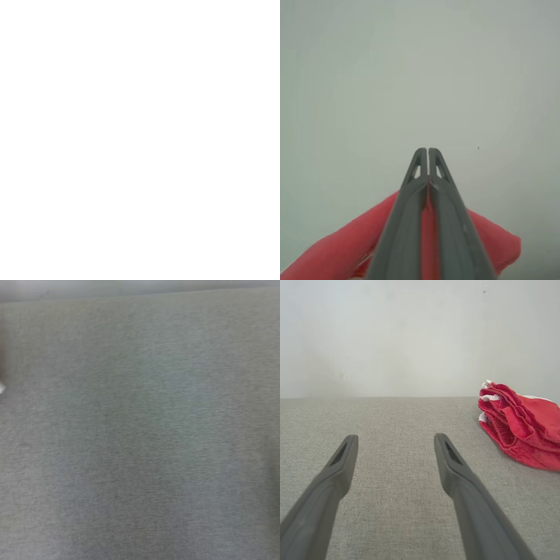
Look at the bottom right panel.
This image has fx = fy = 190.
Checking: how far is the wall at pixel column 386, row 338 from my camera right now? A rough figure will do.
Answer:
approximately 51 cm
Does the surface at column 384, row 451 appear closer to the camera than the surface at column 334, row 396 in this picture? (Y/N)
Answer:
Y
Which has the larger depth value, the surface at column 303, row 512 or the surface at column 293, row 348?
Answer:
the surface at column 293, row 348
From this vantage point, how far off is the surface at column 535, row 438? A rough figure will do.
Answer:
approximately 21 cm
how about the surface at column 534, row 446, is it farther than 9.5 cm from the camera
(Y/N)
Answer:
Y
